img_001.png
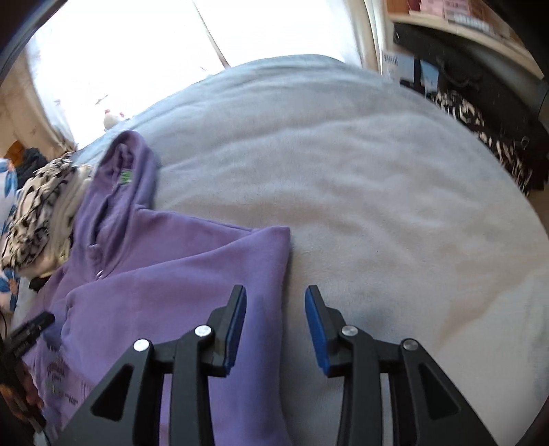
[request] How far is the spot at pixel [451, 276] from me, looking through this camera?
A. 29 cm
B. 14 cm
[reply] B
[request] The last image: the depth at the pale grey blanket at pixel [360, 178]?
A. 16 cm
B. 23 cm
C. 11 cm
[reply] B
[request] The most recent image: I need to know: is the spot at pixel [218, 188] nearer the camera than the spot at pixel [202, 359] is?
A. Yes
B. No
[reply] B
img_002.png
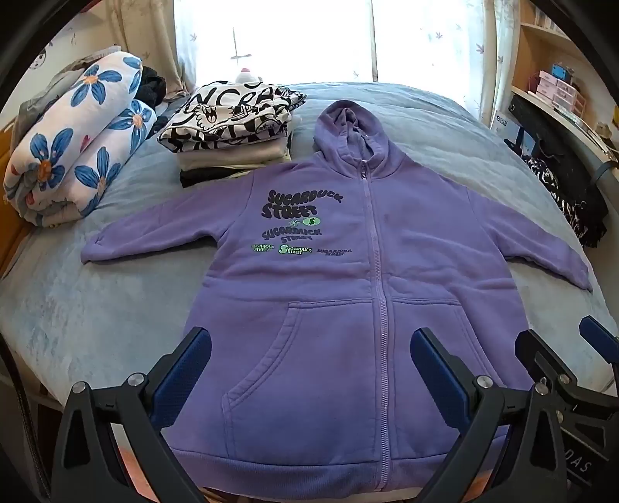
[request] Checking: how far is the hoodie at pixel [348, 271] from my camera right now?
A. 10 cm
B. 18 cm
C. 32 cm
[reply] C
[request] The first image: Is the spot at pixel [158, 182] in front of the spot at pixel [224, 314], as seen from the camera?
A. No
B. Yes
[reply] A
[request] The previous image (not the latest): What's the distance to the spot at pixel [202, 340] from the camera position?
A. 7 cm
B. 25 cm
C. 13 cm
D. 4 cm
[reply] A
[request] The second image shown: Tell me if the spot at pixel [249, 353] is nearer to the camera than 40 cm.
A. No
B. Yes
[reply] B
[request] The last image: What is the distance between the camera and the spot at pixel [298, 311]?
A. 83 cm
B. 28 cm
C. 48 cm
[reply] B
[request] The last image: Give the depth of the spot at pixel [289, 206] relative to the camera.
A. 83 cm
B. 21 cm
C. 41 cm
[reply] C
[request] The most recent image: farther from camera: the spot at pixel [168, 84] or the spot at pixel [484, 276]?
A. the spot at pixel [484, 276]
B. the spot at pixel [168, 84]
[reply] B
